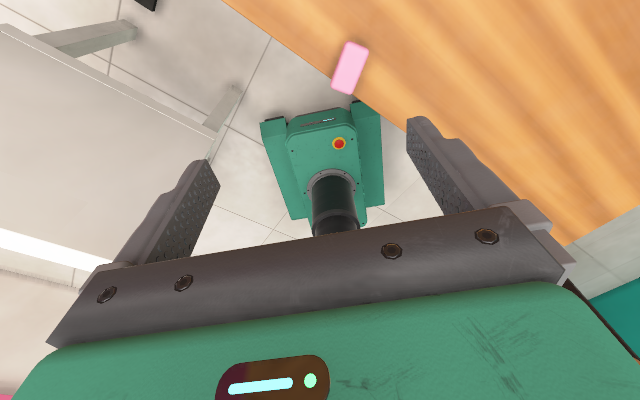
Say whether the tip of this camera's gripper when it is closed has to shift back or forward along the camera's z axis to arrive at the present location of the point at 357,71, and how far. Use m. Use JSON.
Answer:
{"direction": "forward", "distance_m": 0.136}

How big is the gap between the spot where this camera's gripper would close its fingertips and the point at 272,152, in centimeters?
95.6

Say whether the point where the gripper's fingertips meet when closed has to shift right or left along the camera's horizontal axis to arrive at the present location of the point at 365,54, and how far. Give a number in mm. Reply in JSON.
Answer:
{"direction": "right", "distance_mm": 55}

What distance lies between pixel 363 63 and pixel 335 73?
0.102 feet

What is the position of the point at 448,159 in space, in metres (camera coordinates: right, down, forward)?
(0.050, -0.016, 0.103)

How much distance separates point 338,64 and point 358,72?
2.3 centimetres

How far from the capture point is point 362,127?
1020 mm

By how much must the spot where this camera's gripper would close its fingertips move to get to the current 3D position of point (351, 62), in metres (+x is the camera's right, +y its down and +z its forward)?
(0.041, -0.120, 0.130)

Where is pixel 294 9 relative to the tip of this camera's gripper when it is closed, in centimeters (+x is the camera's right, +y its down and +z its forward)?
(-1.8, -16.2, 11.1)

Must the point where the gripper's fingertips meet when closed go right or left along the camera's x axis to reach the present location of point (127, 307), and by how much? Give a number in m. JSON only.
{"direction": "left", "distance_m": 0.038}

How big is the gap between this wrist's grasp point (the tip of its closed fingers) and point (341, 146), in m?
0.808

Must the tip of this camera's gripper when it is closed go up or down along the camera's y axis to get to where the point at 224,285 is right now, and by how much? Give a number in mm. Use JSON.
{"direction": "down", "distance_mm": 46}

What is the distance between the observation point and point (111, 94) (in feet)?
1.856

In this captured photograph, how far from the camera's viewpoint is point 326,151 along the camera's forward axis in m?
0.958

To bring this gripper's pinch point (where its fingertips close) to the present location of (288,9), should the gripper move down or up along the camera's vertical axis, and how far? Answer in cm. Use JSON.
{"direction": "up", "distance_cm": 16.2}

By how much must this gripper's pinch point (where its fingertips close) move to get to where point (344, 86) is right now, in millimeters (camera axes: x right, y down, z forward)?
(35, -101, 145)

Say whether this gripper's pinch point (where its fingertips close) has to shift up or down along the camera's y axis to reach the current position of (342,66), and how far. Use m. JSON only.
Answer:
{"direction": "up", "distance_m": 0.117}

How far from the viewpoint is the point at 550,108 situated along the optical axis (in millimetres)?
335

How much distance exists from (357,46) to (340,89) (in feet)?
0.147

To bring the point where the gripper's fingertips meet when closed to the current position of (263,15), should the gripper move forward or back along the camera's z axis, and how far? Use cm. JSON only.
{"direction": "forward", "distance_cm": 11.3}
